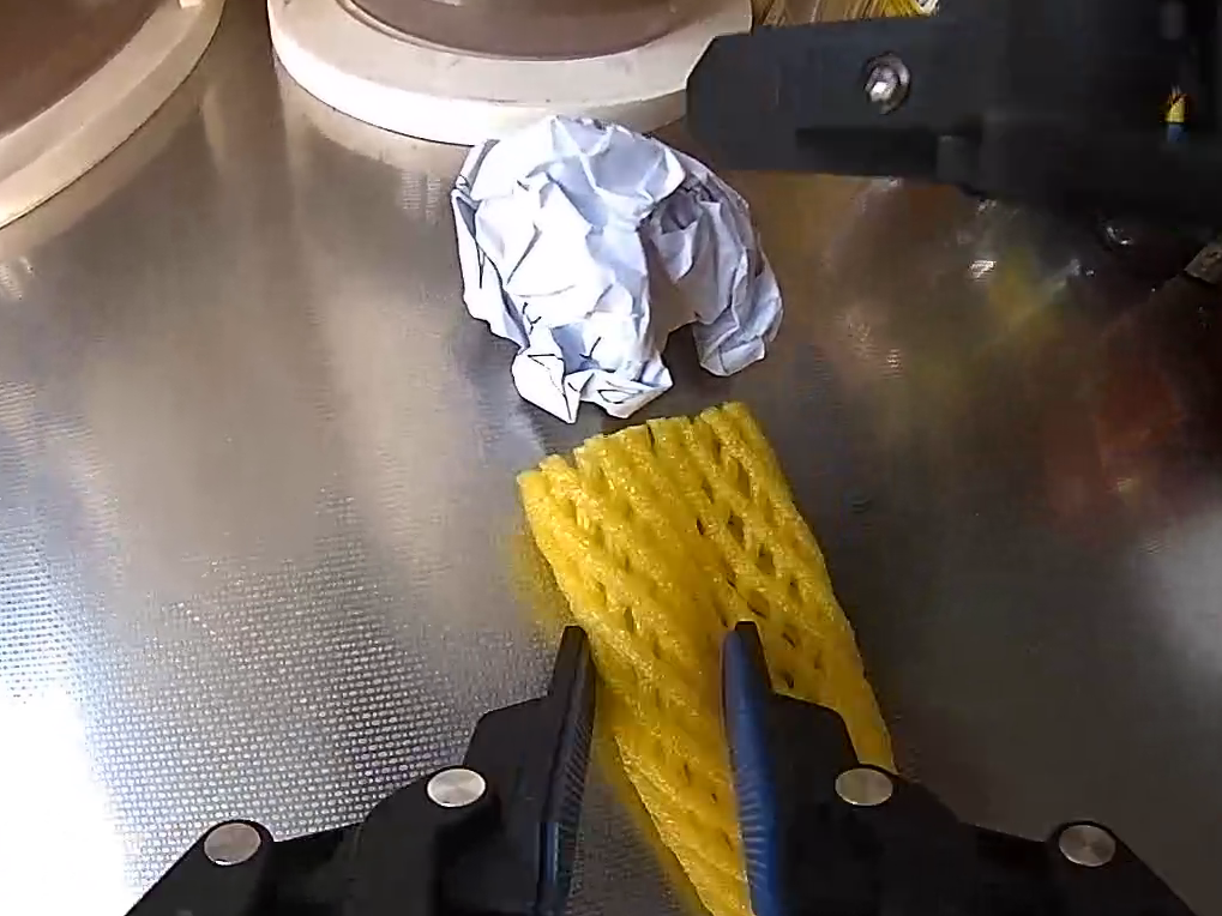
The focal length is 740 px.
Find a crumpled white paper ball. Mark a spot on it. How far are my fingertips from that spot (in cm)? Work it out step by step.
Where the fingertips would meet: at (657, 653), depth ≈ 13.1 cm
Crumpled white paper ball: at (614, 267), depth ≈ 10.9 cm
Forward = object depth - fingertip depth = 10.9 - 13.1 = -2.2 cm
Right of the fingertips ≈ -0.7 cm
Down from the fingertips ≈ -6.4 cm
Distance = √(forward² + right² + down²) = √((-2.2)² + (-0.7)² + (-6.4)²) = 6.8 cm
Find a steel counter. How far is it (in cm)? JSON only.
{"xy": [62, 471], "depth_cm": 11.3}
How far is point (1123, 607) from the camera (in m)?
0.167
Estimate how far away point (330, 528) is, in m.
0.126
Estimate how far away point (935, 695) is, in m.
0.144
